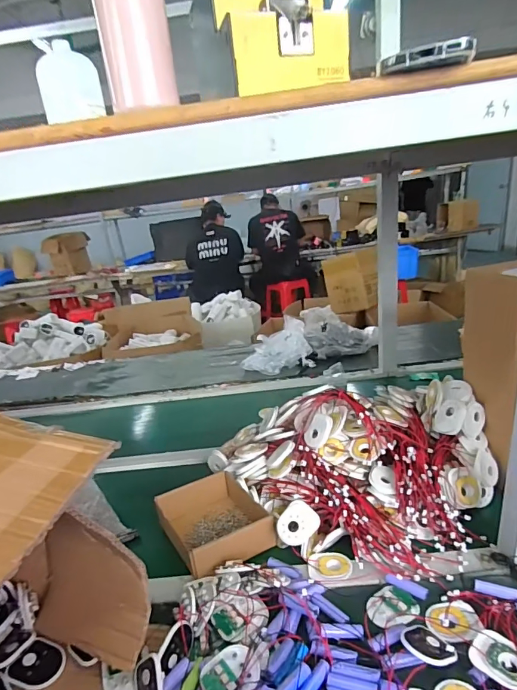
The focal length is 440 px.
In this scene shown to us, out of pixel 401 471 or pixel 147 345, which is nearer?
pixel 401 471

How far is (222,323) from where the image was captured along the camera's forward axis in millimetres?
2676

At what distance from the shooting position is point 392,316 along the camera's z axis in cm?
112.5

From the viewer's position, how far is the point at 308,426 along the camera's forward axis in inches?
27.25

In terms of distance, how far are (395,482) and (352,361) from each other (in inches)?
28.83

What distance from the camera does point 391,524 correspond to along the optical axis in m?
0.57

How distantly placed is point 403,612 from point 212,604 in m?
0.22

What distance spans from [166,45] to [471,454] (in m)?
0.64

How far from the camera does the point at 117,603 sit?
17.28 inches

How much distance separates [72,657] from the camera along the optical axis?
17.63 inches

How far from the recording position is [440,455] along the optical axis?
637 mm

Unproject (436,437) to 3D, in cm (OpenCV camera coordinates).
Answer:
(28.0, 15.1, 67.2)

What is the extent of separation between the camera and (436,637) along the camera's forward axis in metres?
0.44

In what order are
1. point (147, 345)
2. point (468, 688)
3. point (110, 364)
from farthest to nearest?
point (147, 345)
point (110, 364)
point (468, 688)

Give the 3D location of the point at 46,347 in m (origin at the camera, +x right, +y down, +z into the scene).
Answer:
(-1.075, 0.029, 2.215)

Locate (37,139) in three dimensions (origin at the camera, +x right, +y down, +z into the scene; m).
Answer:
(-0.202, -0.184, 0.425)

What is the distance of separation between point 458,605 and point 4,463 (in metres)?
0.51

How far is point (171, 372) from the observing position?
1.38 m

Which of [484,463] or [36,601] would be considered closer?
[36,601]

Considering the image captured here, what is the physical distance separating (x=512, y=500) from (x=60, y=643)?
0.56 metres

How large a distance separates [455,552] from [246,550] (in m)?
0.28

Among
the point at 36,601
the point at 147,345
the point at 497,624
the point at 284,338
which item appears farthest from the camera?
the point at 147,345

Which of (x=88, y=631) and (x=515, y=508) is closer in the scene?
(x=88, y=631)
